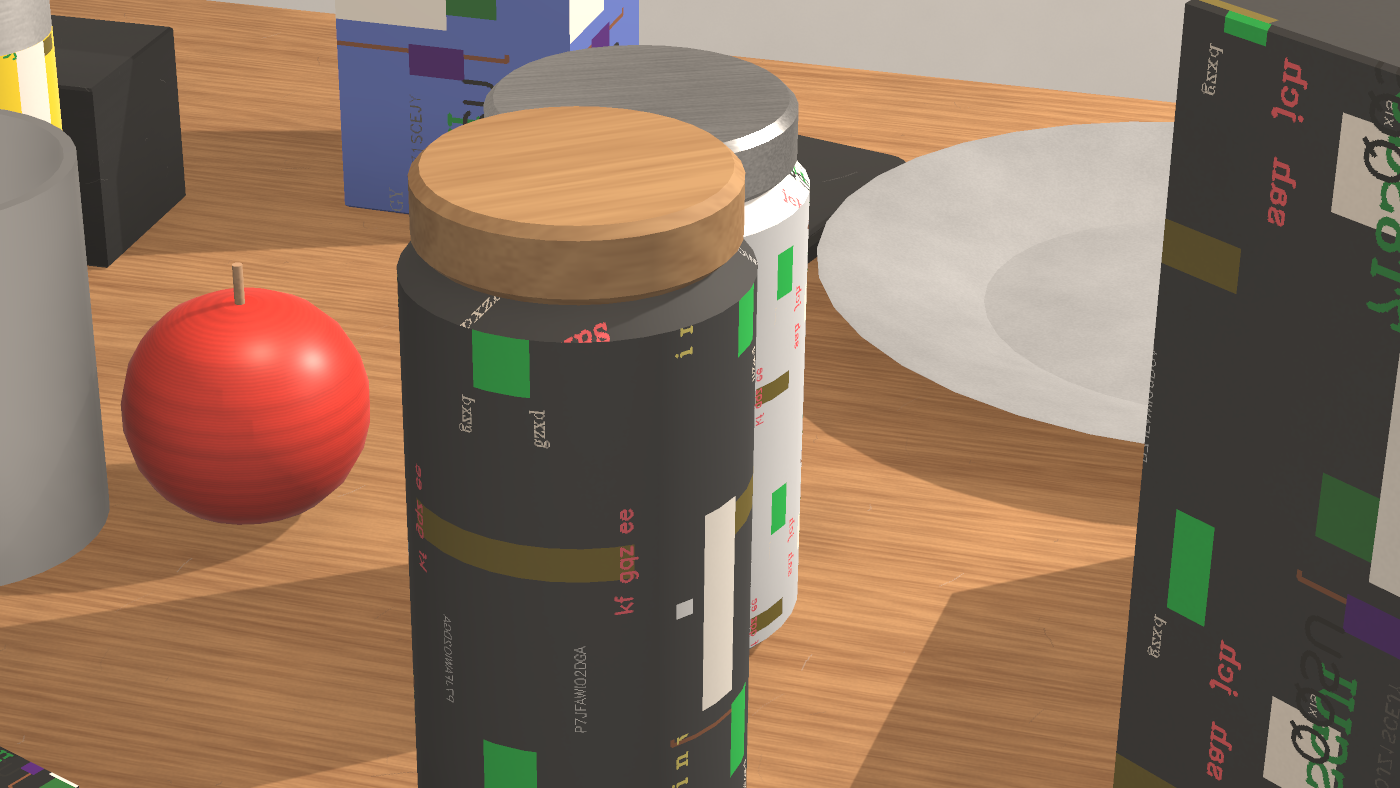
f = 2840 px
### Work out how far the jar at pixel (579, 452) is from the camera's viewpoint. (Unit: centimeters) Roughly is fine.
50 cm

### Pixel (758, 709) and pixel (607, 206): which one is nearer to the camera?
Pixel (607, 206)

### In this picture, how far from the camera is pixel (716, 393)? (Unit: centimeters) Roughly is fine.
51 cm

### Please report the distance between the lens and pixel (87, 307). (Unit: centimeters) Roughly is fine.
68 cm

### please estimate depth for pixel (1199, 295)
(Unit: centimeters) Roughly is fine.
43 cm

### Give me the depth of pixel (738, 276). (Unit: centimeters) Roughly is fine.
51 cm

